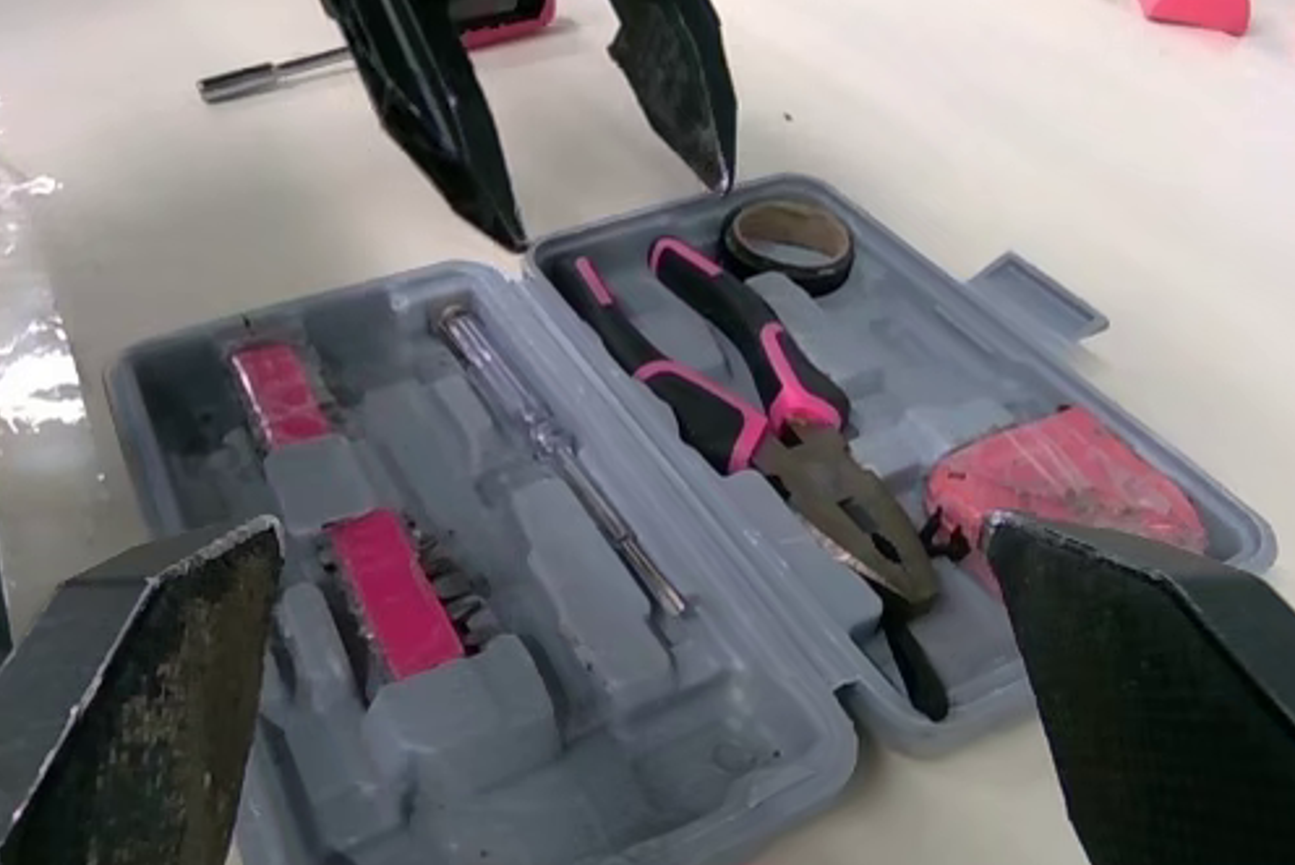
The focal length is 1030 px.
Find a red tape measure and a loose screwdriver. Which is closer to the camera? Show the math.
Red tape measure: pixel (1069, 487), depth ~ 25.4 cm
Loose screwdriver: pixel (304, 71), depth ~ 45.6 cm
Comparison: 25.4 < 45.6
Closer: red tape measure
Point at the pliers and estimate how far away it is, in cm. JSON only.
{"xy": [813, 466], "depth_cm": 26.2}
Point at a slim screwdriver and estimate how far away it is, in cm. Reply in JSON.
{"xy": [562, 448], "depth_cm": 26.8}
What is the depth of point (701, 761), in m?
0.217
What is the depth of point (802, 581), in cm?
23.6
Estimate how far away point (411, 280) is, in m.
0.310
